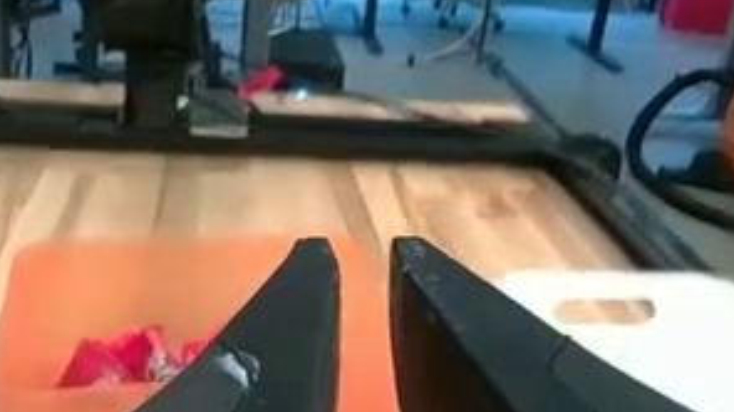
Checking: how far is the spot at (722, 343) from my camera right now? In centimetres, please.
I'd say 43.0 centimetres.
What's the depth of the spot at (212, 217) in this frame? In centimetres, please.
About 60.6 centimetres.
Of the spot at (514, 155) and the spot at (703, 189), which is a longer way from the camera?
That's the spot at (703, 189).
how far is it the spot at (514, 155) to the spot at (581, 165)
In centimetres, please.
That's roughly 6.1 centimetres.
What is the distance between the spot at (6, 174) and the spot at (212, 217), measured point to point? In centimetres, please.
The distance is about 17.6 centimetres.
